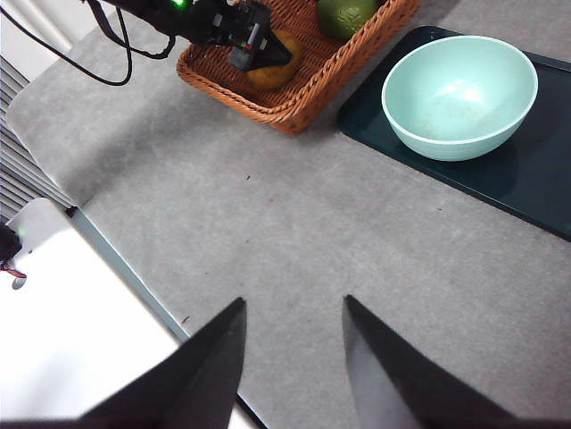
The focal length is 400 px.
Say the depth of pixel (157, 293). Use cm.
39.5
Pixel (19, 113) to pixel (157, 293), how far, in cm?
45.8
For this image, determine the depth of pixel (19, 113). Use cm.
64.2
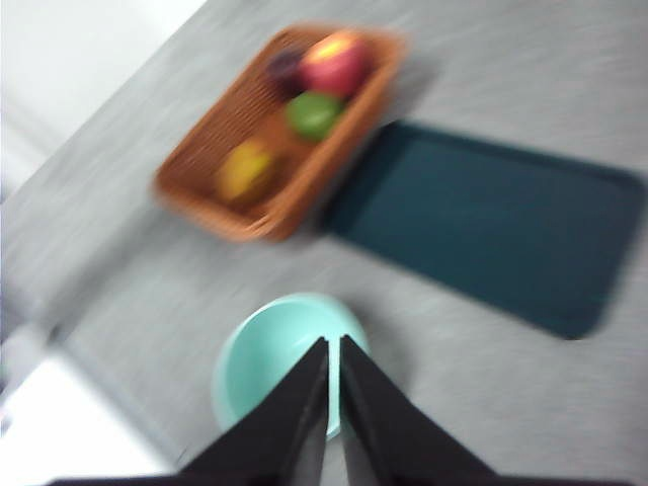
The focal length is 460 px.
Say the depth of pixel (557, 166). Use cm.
41.7
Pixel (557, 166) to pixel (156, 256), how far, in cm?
43.8
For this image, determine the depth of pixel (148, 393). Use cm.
44.3
